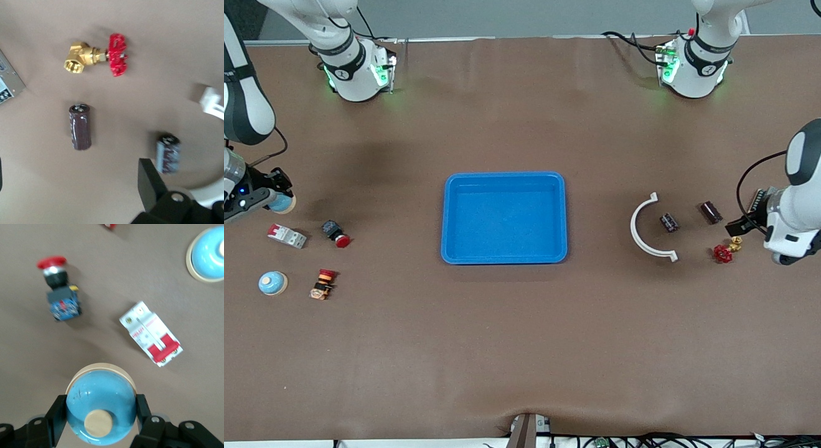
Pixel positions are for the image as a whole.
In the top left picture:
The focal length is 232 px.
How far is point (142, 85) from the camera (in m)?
0.31
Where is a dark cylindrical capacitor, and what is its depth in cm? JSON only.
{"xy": [80, 126], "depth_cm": 32.6}
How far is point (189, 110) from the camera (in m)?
0.31
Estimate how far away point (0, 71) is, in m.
0.32
